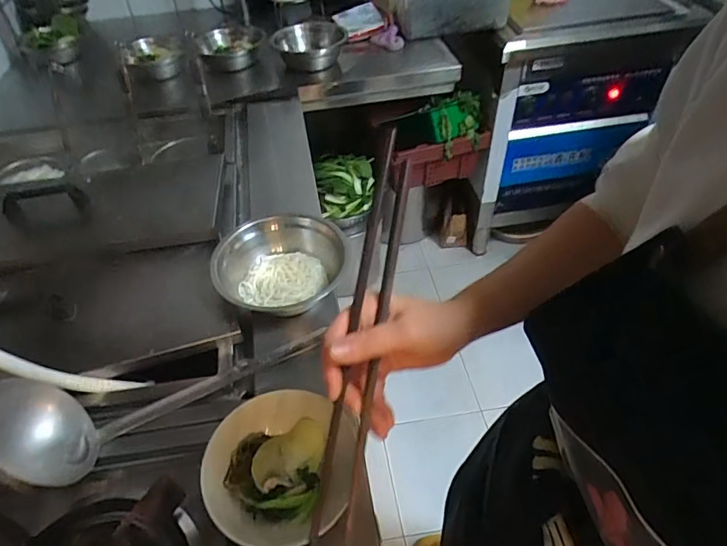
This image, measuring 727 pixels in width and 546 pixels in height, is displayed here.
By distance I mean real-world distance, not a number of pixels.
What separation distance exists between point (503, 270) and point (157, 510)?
1.313ft

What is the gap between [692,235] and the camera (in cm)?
25.0

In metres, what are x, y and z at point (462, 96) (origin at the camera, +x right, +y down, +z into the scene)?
(0.271, -0.486, 1.384)

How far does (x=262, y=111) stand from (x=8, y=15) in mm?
794

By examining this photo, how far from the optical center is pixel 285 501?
47.3cm

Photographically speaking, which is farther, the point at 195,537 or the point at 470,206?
the point at 470,206

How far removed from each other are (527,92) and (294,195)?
28.13 inches

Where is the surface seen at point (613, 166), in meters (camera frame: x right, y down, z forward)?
(0.203, -0.086, 0.410)

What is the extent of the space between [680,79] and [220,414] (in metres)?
0.54

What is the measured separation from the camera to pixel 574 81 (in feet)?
4.55

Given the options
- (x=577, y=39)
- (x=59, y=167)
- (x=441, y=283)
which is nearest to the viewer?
(x=59, y=167)

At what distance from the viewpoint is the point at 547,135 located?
147.5cm

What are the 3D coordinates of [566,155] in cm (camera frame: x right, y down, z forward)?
(63.2, -36.4, 157.3)

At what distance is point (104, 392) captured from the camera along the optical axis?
1.978 ft

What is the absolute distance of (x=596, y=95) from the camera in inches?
57.11

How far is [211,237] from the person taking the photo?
0.74 meters

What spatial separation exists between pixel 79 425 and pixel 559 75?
1.38m

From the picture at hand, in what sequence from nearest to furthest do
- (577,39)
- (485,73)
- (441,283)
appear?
(577,39), (485,73), (441,283)

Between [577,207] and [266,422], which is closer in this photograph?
[577,207]

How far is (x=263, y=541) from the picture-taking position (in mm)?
434

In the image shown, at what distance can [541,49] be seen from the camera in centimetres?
125.8

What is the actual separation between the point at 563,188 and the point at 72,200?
1444 mm

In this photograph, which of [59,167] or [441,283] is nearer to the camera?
[59,167]
